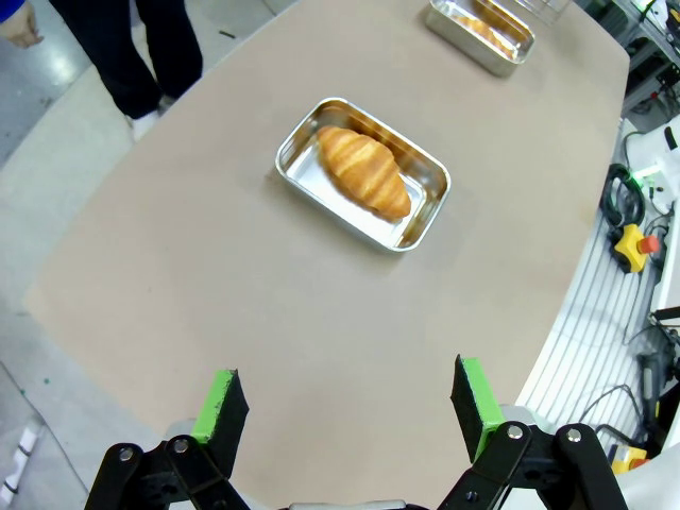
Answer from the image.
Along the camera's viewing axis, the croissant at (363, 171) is 436 millimeters out.
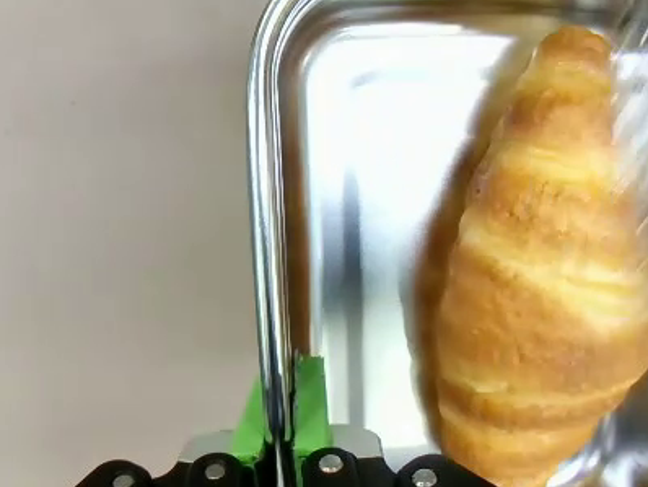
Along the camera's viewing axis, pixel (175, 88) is 371 millimeters out.
